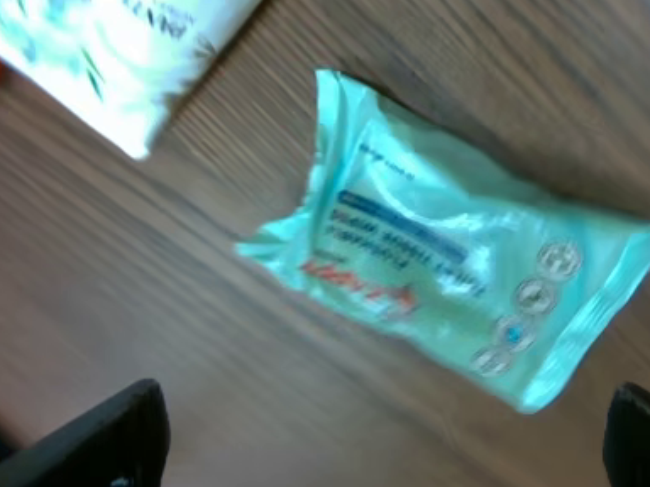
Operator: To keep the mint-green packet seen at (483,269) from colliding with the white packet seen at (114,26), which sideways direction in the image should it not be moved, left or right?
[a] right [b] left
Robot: [b]
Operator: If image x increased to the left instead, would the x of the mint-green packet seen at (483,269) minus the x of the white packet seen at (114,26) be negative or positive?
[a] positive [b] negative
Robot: [b]
